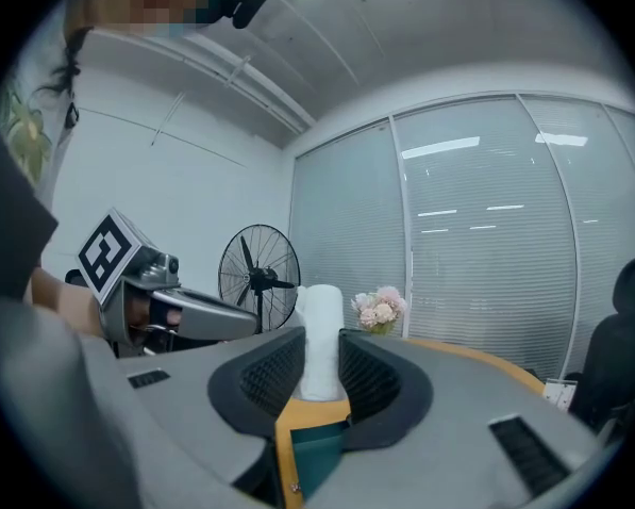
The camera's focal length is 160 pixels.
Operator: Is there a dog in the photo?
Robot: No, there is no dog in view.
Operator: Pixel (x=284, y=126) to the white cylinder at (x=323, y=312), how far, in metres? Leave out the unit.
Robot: 2.86
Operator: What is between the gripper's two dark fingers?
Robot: A white cylindrical object
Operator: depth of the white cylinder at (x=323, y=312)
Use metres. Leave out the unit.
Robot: 0.12
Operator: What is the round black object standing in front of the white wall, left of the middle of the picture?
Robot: A fan
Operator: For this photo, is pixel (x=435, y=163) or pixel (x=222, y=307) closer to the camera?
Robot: pixel (x=222, y=307)
